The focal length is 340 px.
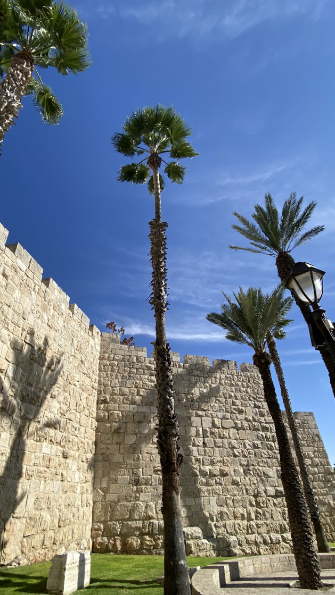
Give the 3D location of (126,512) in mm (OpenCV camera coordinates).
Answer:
(-1272, 6679, 10344)

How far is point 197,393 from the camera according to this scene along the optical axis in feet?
44.3

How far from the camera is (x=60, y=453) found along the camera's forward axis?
887 centimetres

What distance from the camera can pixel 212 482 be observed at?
472 inches

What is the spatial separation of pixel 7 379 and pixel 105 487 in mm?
5687

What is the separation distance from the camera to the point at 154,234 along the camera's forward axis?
846 cm

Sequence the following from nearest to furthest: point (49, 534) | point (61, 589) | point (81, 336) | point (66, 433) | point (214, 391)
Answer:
point (61, 589), point (49, 534), point (66, 433), point (81, 336), point (214, 391)

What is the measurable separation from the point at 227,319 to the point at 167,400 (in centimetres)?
731

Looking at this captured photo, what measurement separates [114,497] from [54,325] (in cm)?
580

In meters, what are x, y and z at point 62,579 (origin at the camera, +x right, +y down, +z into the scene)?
(-1.70, 4.56, 5.31)

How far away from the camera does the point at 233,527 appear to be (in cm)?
1149

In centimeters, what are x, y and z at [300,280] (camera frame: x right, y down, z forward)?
(156, -19, 410)

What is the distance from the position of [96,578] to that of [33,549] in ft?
5.05

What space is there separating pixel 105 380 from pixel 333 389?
7.78m

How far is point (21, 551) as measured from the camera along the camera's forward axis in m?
6.78

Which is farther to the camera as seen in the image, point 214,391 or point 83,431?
point 214,391

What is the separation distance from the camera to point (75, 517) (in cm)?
904

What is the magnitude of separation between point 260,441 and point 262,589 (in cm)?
729

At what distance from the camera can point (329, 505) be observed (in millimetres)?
13782

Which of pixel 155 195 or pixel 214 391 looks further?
pixel 214 391

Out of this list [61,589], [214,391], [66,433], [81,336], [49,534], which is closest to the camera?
[61,589]

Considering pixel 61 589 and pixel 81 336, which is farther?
pixel 81 336

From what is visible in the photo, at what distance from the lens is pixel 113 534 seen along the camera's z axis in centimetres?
999
